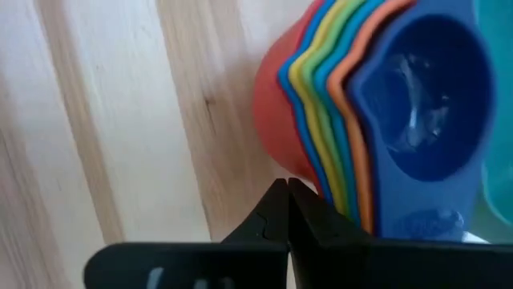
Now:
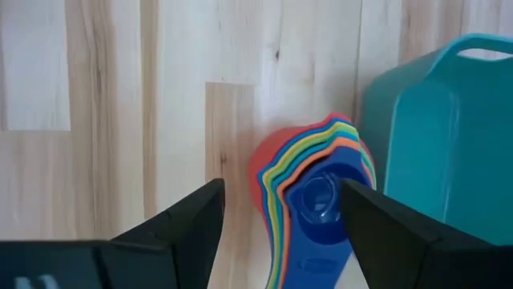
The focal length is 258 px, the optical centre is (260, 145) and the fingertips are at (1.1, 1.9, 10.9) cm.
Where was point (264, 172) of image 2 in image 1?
[291, 65]
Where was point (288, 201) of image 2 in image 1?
[357, 100]
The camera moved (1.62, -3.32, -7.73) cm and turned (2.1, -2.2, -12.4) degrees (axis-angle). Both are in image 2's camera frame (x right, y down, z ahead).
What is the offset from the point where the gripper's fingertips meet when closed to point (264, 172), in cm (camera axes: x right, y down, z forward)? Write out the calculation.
Same point in image 1: (291, 65)
Lens distortion: small
Corrected for the turn = (291, 65) rotated by (-2.1, 2.2, 12.4) degrees = (316, 84)
Shift in y = 84 - 172 = -88 px
Pixels from centre = 84 - 145 = -61 px
Depth = (focal length * move down - pixels from centre * move ahead) / shift = (258 * (-3.32) - (-61) * (-7.73)) / (-88) = (-856.56 - 471.53) / (-88) = -1328.09 / (-88) = 15.1 cm
Right of the camera = (x - centre x) * depth / focal length = (264 - 260) * 15.1 / 258 = 0.2 cm
Down from the camera = (y - centre y) * depth / focal length = (172 - 145) * 15.1 / 258 = 1.6 cm
Offset = (right, down, depth) - fingertips = (0.2, 1.6, 15.1) - (1.1, 1.9, 10.9) = (-0.9, -0.3, 4.2) cm
Is that point where the fingertips would close? no
